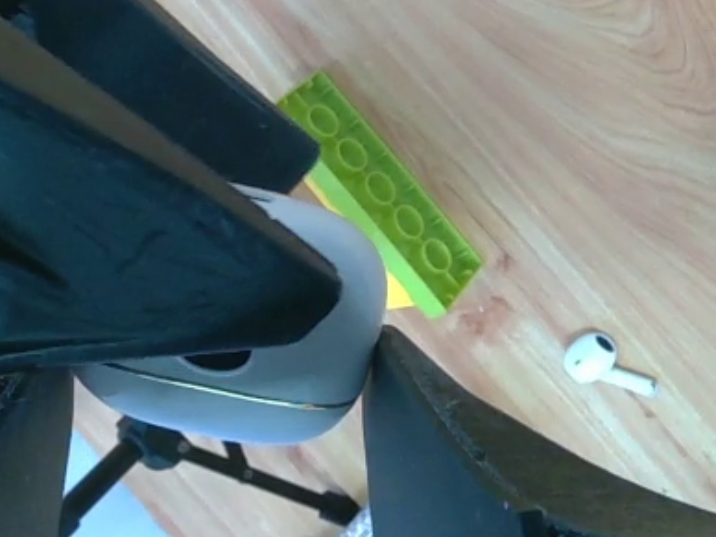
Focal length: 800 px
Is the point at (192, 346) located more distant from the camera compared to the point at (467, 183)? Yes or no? no
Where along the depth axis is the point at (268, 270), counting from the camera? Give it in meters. 0.104 meters
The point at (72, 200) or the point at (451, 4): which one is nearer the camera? the point at (72, 200)
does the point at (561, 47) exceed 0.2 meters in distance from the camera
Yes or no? yes
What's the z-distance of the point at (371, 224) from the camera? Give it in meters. 0.288 meters
